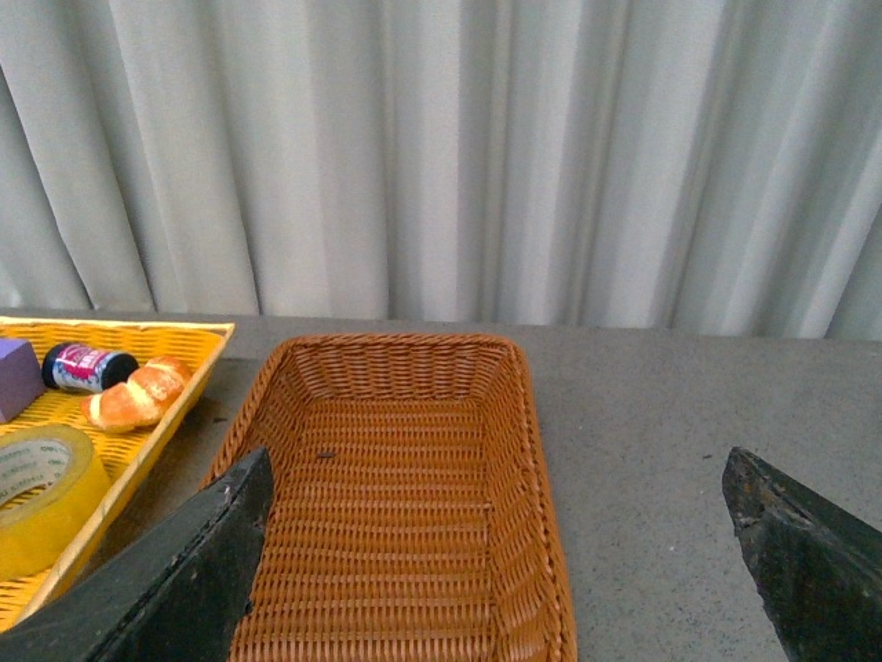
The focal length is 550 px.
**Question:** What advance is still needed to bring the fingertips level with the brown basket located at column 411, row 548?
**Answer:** 195 millimetres

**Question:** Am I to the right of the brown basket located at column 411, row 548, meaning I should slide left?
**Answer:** yes

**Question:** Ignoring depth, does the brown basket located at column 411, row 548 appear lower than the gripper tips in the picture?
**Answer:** yes

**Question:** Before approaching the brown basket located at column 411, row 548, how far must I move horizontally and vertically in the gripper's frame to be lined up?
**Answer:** 31 millimetres left, 265 millimetres down

